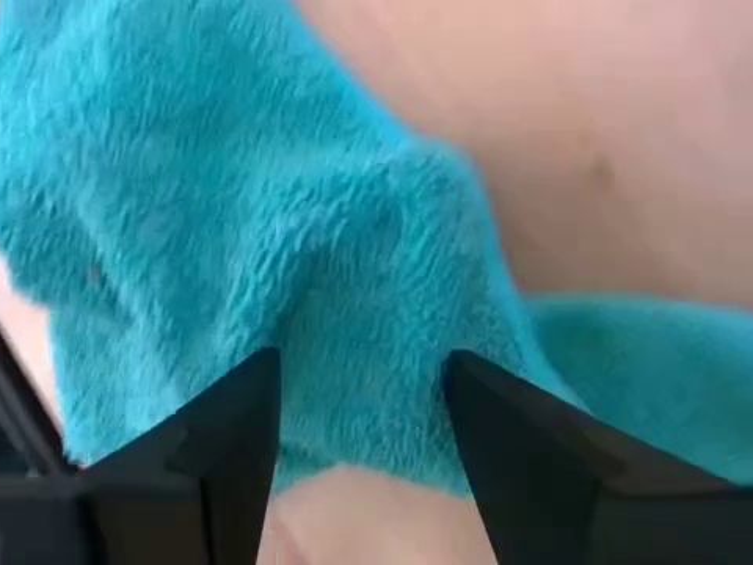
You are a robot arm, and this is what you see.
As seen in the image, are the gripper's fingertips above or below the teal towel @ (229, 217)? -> In the image, the gripper's fingertips are below the teal towel @ (229, 217).
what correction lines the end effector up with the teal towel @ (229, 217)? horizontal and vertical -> Shift it 3 centimetres left and 3 centimetres up.
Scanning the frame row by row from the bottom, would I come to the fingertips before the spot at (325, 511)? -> No.
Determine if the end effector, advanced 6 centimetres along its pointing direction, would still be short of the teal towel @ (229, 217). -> no
